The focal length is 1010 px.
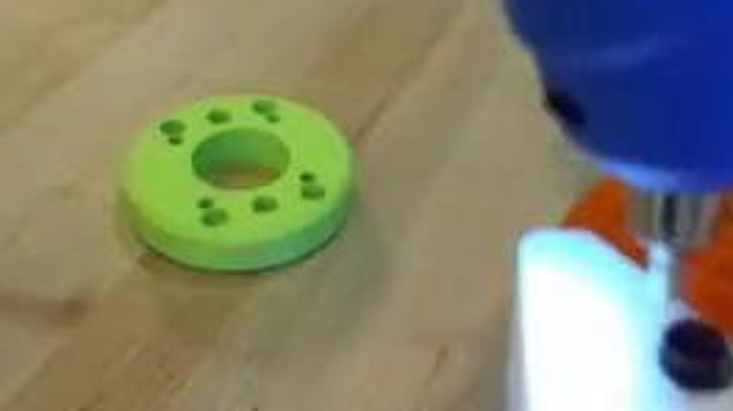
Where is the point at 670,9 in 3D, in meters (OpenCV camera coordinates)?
(0.025, -0.016, 0.080)

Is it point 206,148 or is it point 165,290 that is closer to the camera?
point 165,290

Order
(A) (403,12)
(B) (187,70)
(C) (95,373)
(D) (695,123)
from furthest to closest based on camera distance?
1. (A) (403,12)
2. (B) (187,70)
3. (C) (95,373)
4. (D) (695,123)

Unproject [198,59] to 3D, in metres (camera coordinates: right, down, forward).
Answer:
(-0.079, -0.069, 0.485)

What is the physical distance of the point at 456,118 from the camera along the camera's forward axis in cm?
46.1

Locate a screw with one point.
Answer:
[695,356]

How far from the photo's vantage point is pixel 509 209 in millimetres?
416

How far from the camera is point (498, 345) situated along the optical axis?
1.190 feet

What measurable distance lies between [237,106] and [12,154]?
0.092 meters

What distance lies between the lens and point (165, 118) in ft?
1.483

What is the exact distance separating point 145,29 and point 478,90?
165 millimetres

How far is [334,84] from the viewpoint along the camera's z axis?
1.557 feet

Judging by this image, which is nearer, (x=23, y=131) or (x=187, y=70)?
(x=23, y=131)

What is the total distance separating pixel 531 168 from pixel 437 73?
0.079 m

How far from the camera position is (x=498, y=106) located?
0.467m

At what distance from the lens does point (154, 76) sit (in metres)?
0.474

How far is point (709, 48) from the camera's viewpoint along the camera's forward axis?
0.269 ft

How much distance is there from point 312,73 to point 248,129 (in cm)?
7.5
